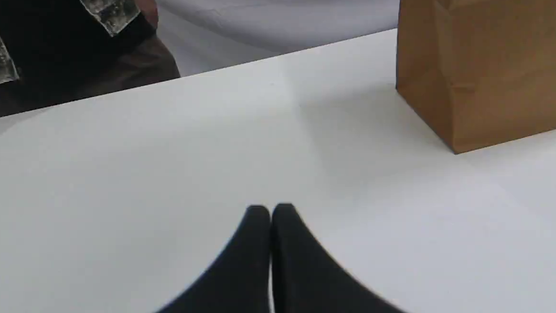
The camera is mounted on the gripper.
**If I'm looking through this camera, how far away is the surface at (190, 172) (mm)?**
450 mm

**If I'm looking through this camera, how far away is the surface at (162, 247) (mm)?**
369 mm

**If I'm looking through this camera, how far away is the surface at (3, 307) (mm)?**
347 mm

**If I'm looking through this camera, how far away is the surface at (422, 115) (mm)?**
445 mm

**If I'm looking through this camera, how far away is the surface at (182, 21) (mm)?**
1266 mm

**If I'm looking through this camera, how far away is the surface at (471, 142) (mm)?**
391 mm

